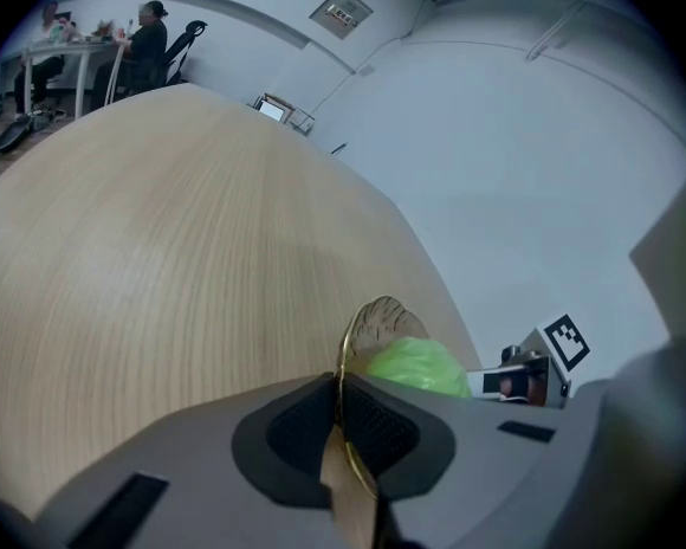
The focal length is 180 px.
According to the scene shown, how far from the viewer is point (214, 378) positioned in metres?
0.098

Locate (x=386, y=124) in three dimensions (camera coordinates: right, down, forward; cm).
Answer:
(31.9, -107.5, 106.4)

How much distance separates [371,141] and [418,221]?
0.817 metres

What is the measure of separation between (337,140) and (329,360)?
6.231ft

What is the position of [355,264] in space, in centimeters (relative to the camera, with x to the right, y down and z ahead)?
(2.1, -1.7, 30.2)

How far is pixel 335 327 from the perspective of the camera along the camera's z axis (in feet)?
0.669

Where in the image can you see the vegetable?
(419, 366)

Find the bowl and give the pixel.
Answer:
(376,328)

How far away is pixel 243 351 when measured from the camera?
0.404 ft

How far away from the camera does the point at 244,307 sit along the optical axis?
144mm

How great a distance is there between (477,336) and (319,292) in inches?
24.88

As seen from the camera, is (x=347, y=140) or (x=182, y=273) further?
(x=347, y=140)

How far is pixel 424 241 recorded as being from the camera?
0.761 meters

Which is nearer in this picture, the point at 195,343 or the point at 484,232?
the point at 195,343

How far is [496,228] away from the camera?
1.801 ft

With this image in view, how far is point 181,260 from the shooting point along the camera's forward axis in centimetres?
12.2

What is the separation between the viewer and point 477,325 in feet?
1.785

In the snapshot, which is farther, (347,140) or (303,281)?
(347,140)

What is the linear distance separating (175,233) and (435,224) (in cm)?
85.1
